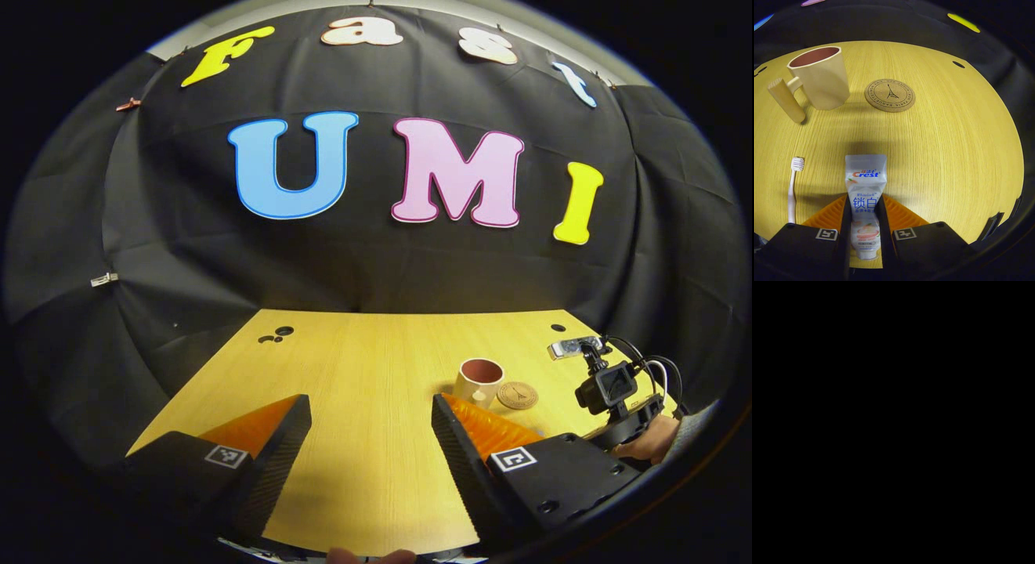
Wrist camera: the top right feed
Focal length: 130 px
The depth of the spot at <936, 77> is 26 cm.
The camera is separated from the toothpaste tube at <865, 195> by 12 cm.
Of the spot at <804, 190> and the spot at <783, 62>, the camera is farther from the spot at <783, 62>.
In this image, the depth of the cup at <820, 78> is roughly 12 cm.
